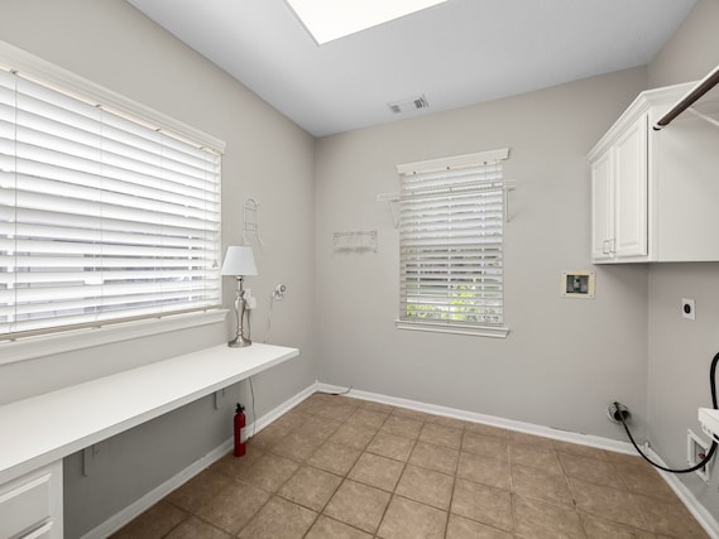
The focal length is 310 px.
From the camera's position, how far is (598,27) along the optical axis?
1878 mm

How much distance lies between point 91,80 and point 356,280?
92.5 inches

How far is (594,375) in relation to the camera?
2.37 metres

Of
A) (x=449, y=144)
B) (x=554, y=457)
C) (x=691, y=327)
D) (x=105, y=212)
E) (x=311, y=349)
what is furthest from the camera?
(x=311, y=349)

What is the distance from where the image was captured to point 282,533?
1.53m

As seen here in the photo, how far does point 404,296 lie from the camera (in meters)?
2.99

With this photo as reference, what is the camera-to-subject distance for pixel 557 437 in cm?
246

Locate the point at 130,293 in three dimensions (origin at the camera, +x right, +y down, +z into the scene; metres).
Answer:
(-1.23, 0.13, 1.60)

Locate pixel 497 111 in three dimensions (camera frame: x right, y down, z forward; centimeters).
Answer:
(112, -129, 261)

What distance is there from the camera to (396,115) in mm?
2862

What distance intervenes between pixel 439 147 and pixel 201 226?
2077mm

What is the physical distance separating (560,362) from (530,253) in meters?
0.87

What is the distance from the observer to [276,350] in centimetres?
204

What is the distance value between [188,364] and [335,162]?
235 centimetres

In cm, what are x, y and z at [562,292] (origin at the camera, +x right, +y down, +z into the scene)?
(153, 17, 244)

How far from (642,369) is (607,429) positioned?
50 centimetres

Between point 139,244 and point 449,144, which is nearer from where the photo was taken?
point 139,244

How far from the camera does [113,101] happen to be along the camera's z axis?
4.88 feet

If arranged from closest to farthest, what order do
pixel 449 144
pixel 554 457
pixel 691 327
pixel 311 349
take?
1. pixel 691 327
2. pixel 554 457
3. pixel 449 144
4. pixel 311 349

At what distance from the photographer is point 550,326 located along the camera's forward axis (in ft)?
8.14

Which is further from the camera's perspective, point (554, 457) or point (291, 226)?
point (291, 226)

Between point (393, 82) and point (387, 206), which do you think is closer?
point (393, 82)

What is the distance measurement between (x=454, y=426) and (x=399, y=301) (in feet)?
3.71
